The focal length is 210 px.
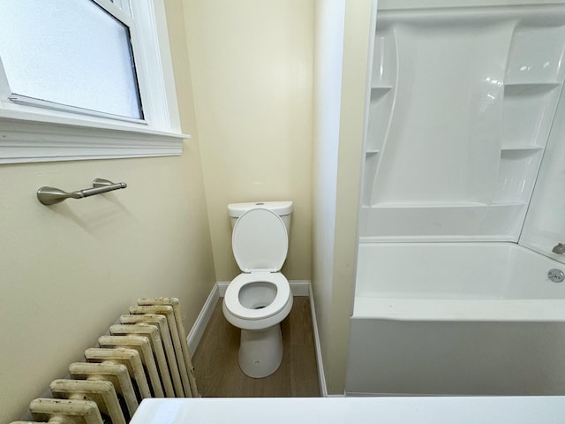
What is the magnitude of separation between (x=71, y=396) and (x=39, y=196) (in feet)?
1.53

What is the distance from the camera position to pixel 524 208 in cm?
143

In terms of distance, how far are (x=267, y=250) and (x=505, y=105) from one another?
1.74 meters

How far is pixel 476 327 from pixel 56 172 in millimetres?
1490

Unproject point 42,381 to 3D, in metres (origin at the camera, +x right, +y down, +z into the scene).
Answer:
(-0.57, 0.40, 0.51)

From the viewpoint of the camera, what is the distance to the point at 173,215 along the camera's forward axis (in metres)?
1.12

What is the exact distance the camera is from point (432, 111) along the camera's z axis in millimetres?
1351

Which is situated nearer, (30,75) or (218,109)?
(30,75)

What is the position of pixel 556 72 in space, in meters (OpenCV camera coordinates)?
(1.59, -0.80, 1.24)

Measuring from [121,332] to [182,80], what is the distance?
127 centimetres

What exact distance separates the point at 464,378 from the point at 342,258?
0.79m

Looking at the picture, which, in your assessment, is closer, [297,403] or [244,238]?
[297,403]

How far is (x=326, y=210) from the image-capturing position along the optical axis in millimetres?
976

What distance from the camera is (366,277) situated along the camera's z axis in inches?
58.9

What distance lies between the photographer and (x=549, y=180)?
1.35 m

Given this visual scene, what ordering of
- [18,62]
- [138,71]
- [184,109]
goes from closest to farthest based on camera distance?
[18,62], [138,71], [184,109]

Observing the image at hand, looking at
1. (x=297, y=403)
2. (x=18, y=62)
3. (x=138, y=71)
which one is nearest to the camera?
(x=297, y=403)

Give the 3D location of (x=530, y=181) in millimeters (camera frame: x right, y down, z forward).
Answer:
(1625, -200, 1408)

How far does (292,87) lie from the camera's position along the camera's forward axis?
4.46ft

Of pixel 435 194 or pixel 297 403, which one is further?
pixel 435 194

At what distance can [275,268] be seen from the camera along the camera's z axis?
1408mm

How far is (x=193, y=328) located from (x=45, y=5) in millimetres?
1497

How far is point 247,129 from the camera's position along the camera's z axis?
4.69 ft
